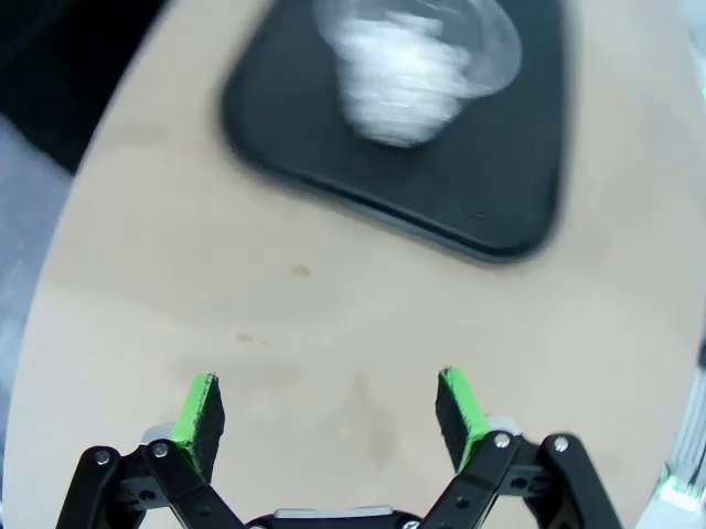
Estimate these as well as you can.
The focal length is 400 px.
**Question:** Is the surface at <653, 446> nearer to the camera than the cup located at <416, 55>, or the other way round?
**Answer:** the cup located at <416, 55>

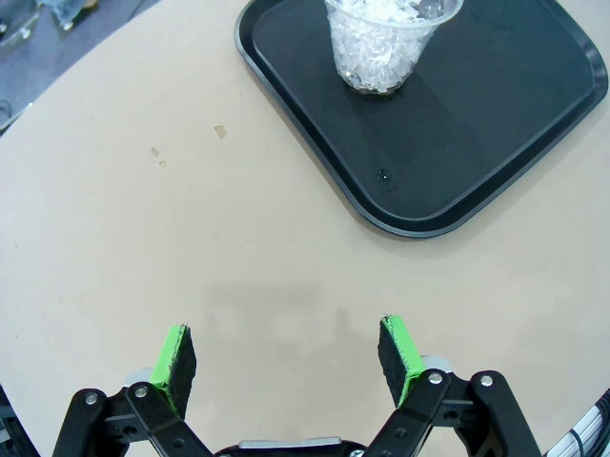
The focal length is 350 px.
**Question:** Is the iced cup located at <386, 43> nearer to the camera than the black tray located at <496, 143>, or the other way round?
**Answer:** the iced cup

